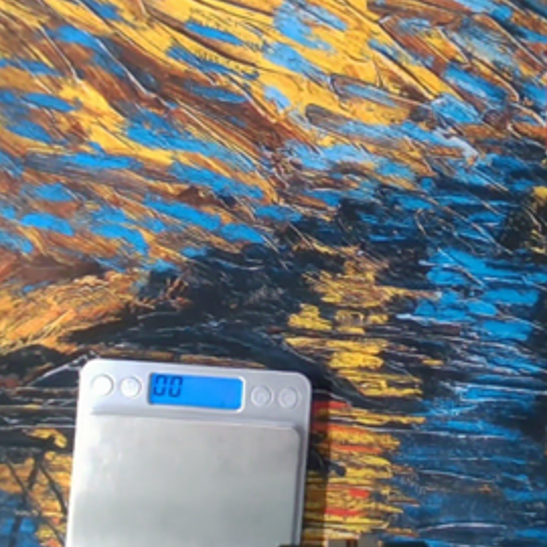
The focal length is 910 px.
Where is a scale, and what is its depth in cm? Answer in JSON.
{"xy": [189, 430], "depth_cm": 41.2}
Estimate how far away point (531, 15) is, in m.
0.43
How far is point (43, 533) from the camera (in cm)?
42.4
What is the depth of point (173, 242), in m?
0.43
